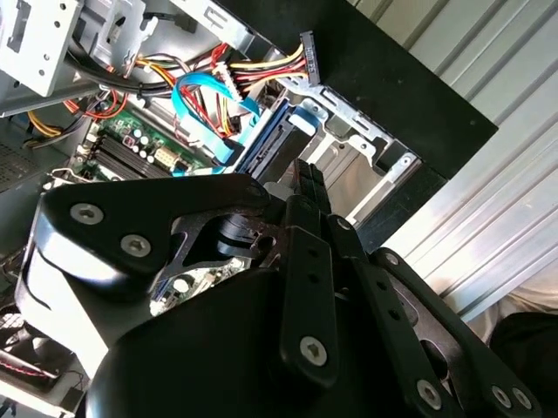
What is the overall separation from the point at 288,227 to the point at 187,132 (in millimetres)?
291

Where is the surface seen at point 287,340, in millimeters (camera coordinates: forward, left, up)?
(65, -2, -25)

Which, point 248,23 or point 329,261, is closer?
point 329,261

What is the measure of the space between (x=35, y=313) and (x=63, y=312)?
1.8cm

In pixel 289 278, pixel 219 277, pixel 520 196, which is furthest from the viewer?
pixel 219 277

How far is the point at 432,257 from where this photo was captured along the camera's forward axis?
1.358ft

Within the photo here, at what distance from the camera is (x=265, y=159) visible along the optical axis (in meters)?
0.218

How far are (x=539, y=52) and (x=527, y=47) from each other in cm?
1.2

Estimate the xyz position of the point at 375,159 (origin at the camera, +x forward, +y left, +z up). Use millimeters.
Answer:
(198, -56, 27)

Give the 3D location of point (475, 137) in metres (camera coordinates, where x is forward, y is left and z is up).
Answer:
(0.178, -0.103, 0.037)

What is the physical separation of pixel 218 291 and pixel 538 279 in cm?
75.9

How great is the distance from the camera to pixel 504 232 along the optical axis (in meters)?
0.389

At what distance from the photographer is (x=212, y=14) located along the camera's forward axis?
16.9cm

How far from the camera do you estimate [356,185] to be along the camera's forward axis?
29.9 cm

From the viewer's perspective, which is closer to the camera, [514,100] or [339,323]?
[339,323]

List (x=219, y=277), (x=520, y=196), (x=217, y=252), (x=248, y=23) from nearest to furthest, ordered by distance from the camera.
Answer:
(x=217, y=252) → (x=248, y=23) → (x=520, y=196) → (x=219, y=277)

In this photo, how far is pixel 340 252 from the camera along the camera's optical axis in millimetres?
112

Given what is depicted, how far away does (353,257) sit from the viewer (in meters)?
0.110

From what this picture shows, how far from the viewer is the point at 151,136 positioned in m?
0.360

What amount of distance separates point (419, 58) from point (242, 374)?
1.118ft

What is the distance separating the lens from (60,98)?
273mm

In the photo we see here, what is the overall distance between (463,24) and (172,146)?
30.2 centimetres

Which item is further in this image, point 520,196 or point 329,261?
point 520,196
